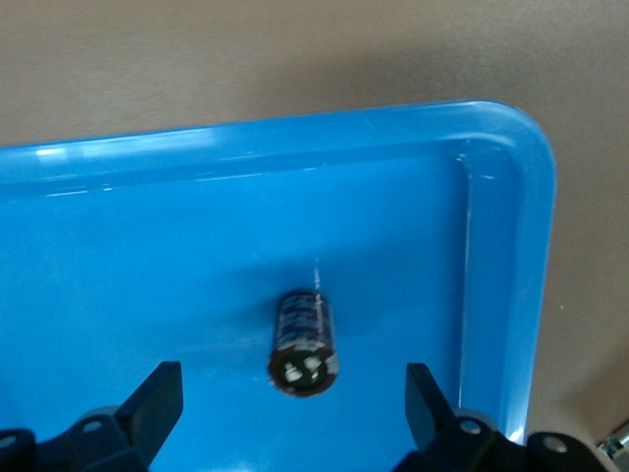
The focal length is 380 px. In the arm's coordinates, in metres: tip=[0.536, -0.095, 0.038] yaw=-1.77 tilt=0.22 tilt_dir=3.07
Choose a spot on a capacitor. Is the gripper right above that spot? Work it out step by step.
Capacitor: pixel (304, 344)
Going straight down, the gripper lands at: (293, 384)
Error right in the picture ≈ 0.005 m
Error up in the picture ≈ 0.020 m
Picture right, in the arm's axes = (cos(yaw), sin(yaw)) = (cos(-1.77), sin(-1.77)) = (-0.198, -0.980)
Picture up, in the arm's axes = (-sin(yaw), cos(yaw)) = (0.980, -0.198)
Move = error right × picture right + error up × picture up = 0.005 × (-0.198, -0.980) + 0.020 × (0.980, -0.198) = (0.019, -0.009) m
Goal = tip + move = (0.536, -0.095) + (0.019, -0.009) = (0.555, -0.104) m
Distance to move = √(0.019² + (-0.009)²) = 0.021 m
Lined up (within 0.02 m)? 0.021 ≥ 0.02, so no
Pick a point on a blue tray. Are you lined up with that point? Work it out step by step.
Blue tray: pixel (147, 246)
Going straight down, the gripper lands at: (293, 384)
Error right in the picture ≈ -0.070 m
Error up in the picture ≈ 0.051 m
Picture right, in the arm's axes = (cos(yaw), sin(yaw)) = (cos(-1.77), sin(-1.77)) = (-0.198, -0.980)
Picture up, in the arm's axes = (-sin(yaw), cos(yaw)) = (0.980, -0.198)
Move = error right × picture right + error up × picture up = -0.070 × (-0.198, -0.980) + 0.051 × (0.980, -0.198) = (0.064, 0.059) m
Goal = tip + move = (0.536, -0.095) + (0.064, 0.059) = (0.600, -0.036) m
Distance to move = √(0.064² + 0.059²) = 0.087 m
Lined up (within 0.02 m)? 0.087 ≥ 0.02, so no
